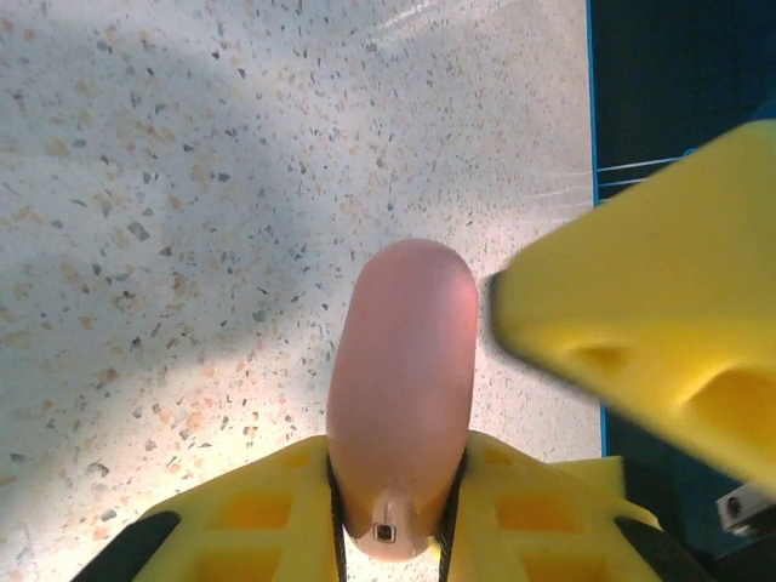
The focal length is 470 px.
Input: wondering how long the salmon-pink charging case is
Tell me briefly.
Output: I'd put the salmon-pink charging case at 5.3 cm.
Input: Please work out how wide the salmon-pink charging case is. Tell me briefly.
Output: It's about 2.2 cm across.
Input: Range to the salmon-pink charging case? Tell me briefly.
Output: I'd estimate 6.5 cm.
